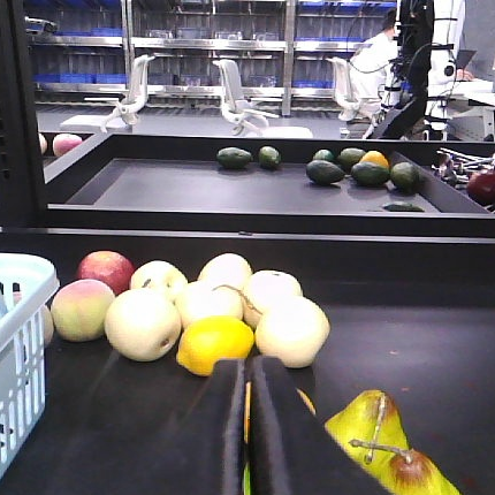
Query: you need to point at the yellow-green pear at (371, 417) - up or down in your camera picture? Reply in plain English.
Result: Head down to aim at the yellow-green pear at (371, 417).
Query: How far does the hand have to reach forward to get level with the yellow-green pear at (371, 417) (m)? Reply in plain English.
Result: 0.269 metres forward.
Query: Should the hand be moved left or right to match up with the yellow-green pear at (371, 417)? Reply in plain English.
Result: Right, I think.
